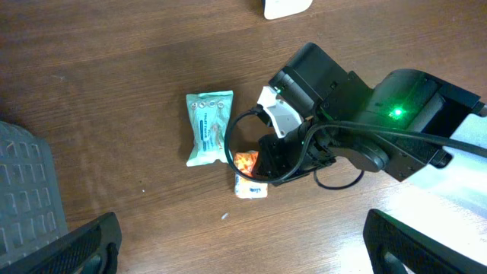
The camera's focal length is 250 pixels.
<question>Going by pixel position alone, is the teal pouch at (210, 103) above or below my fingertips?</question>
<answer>In the shot, the teal pouch at (210, 103) is above the fingertips.</answer>
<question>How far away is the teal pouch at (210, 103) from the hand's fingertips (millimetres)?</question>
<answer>The gap is 316 millimeters.</answer>
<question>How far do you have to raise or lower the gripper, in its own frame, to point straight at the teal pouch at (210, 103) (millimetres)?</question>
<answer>It's 53 millimeters down.</answer>
